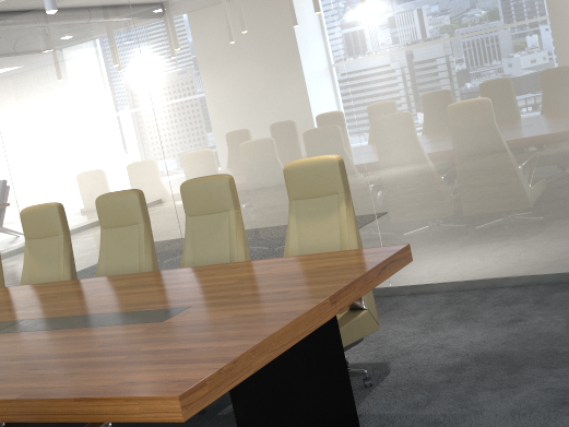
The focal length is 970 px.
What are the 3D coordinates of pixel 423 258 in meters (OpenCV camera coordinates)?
(1.12, 0.36, 7.98)

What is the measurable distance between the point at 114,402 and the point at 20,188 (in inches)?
265

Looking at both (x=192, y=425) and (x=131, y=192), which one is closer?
(x=192, y=425)

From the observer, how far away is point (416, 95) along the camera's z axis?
7706mm

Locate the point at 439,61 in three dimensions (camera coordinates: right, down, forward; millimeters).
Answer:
(1200, -1179, 7561)

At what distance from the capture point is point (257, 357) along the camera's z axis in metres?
3.98

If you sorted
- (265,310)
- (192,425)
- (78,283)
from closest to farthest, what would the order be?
1. (265,310)
2. (192,425)
3. (78,283)

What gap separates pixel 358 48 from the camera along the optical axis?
25.7ft

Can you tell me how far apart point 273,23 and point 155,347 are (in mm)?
4492

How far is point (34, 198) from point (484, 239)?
470 cm

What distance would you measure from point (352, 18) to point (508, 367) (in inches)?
129

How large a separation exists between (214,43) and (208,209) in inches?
90.5

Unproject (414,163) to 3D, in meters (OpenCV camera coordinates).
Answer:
(1.04, -0.41, 7.84)

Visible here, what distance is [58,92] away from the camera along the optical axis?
9.44 m

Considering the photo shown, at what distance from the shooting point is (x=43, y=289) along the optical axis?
6.56 metres

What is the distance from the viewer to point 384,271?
16.9ft

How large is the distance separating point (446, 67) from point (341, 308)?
343 centimetres

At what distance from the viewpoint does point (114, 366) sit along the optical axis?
4105mm

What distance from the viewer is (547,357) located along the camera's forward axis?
5871 mm

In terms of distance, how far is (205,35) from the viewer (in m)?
8.50

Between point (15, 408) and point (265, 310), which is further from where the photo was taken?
point (265, 310)

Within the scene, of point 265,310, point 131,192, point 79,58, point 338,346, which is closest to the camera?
point 265,310

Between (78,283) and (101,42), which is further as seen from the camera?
(101,42)
